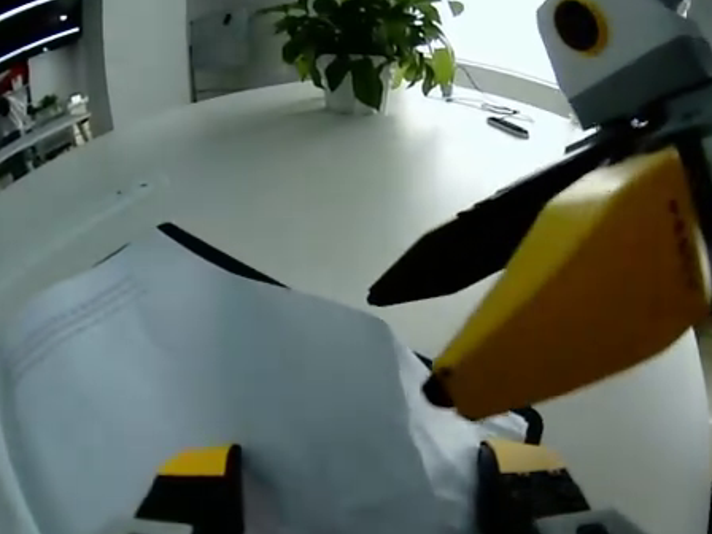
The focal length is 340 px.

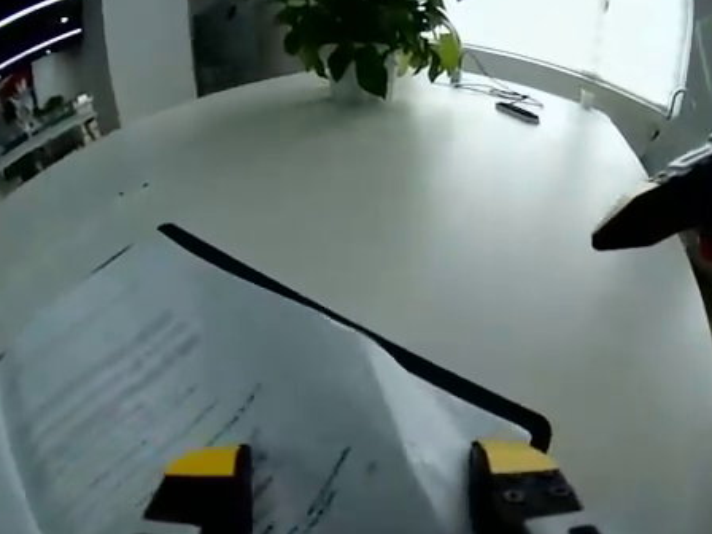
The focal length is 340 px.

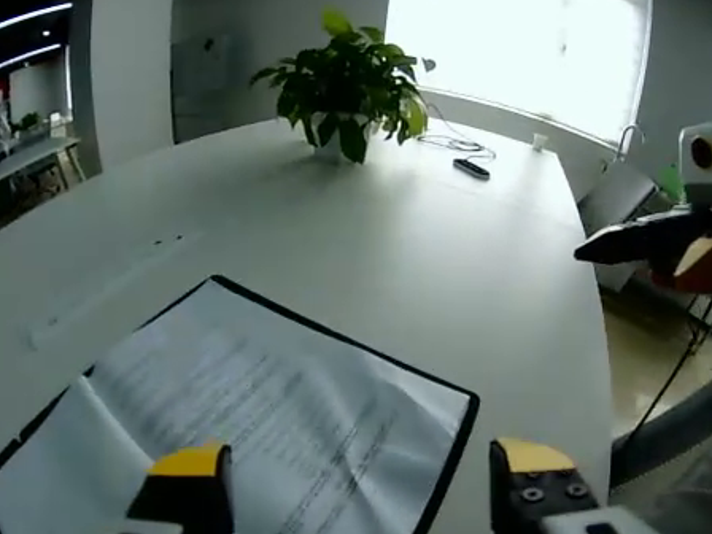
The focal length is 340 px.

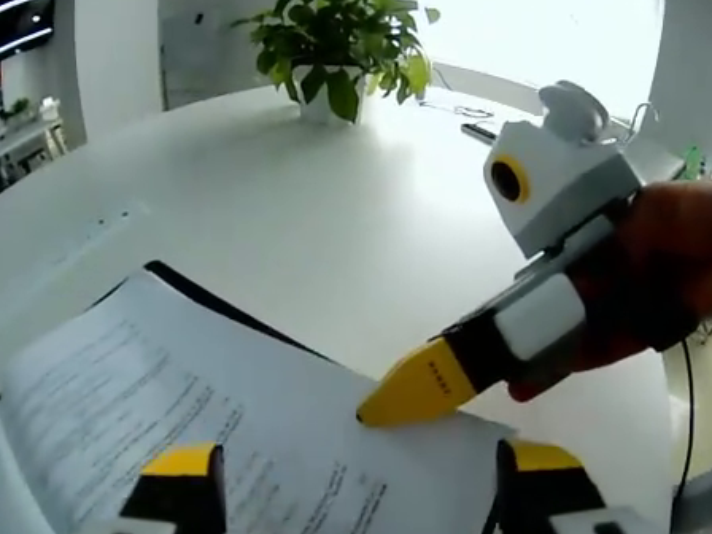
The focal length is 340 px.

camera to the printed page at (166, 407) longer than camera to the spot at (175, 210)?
No
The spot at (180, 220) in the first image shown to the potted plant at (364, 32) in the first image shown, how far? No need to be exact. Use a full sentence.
The straight-line distance between the spot at (180, 220) in the first image shown and the potted plant at (364, 32) in the first image shown is 471 mm.
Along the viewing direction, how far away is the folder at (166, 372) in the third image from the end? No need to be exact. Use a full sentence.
The camera is separated from the folder at (166, 372) in the third image from the end by 142 mm.
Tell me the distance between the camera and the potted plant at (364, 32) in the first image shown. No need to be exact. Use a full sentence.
The estimated depth of the potted plant at (364, 32) in the first image shown from the camera is 495 mm.
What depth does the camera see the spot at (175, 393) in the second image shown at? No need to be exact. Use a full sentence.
Relative to the camera, the spot at (175, 393) in the second image shown sits at a depth of 133 mm.
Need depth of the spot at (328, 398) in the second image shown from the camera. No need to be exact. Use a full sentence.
The spot at (328, 398) in the second image shown appears at a camera distance of 132 mm.
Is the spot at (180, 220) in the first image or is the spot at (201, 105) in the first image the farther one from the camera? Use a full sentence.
Measured from the camera, the farther of the spot at (180, 220) in the first image and the spot at (201, 105) in the first image is the spot at (201, 105) in the first image.
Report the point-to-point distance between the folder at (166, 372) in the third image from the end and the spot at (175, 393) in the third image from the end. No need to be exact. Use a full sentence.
distance from the folder at (166, 372) in the third image from the end to the spot at (175, 393) in the third image from the end is roughly 15 mm
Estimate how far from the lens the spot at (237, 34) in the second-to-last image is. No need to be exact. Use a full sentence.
The depth of the spot at (237, 34) in the second-to-last image is 2332 mm.
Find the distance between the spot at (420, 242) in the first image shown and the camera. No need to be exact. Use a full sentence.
Along the camera's viewing axis, the spot at (420, 242) in the first image shown is 130 mm out.
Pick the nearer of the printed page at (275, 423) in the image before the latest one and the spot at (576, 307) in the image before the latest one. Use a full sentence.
Comparing the printed page at (275, 423) in the image before the latest one and the spot at (576, 307) in the image before the latest one, the smaller distance from the camera belongs to the printed page at (275, 423) in the image before the latest one.
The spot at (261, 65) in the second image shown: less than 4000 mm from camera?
Yes
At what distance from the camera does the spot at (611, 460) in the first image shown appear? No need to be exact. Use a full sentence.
Relative to the camera, the spot at (611, 460) in the first image shown sits at a depth of 112 mm.
